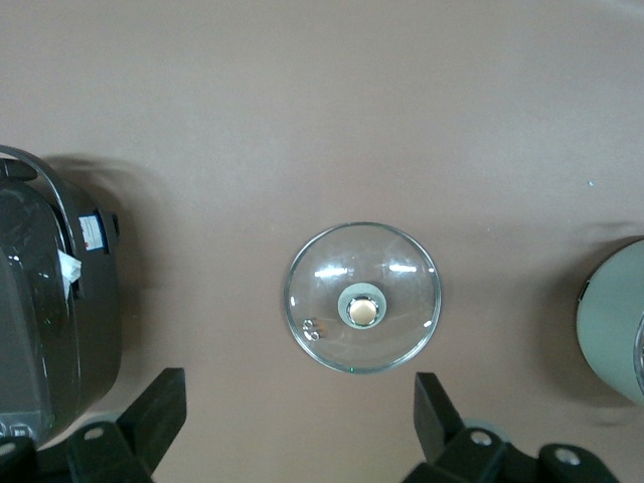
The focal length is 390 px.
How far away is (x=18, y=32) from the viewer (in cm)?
57.2

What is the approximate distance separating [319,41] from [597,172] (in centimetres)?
44.9

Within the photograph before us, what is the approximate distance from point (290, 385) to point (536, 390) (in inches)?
15.44

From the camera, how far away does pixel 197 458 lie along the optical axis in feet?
2.134

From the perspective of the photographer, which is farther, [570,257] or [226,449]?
[226,449]

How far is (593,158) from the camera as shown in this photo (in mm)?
566

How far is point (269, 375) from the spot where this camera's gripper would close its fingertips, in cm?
49.2

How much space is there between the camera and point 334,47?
558 mm

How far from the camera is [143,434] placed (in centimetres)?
11.7

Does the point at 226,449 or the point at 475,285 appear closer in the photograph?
the point at 475,285

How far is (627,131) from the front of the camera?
0.559 metres

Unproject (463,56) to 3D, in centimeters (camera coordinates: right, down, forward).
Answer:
(19.8, -27.1, 55.4)

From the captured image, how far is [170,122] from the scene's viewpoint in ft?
1.904

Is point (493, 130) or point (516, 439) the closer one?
point (493, 130)

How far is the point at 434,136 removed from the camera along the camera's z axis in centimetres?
57.0

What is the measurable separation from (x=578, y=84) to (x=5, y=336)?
2.672 feet

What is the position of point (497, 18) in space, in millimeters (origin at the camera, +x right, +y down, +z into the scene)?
(244, -321, 546)

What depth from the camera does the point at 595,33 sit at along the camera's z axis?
54.4 centimetres

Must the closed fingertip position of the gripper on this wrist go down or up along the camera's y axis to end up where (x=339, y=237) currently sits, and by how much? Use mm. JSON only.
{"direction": "up", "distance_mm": 74}

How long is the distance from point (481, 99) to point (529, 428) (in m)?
0.519

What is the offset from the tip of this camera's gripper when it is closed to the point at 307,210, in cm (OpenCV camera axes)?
(-1.7, -11.5, 42.7)

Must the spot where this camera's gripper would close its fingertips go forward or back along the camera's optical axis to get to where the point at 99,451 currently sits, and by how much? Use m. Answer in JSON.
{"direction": "back", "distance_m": 0.068}

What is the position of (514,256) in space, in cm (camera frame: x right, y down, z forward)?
(28.7, 1.6, 58.8)

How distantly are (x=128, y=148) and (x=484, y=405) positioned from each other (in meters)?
0.685

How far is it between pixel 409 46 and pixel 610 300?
44.3cm
